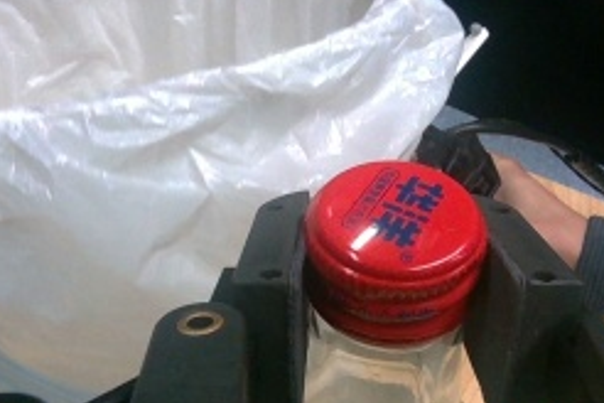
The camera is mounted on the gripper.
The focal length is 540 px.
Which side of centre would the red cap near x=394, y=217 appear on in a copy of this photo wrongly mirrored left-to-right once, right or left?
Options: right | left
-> left
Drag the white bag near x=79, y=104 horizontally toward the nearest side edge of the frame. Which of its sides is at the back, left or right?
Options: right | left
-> right
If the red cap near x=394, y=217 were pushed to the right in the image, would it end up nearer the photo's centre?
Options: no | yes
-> no
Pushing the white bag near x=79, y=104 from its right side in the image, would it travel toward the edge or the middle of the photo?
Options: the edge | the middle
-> the edge
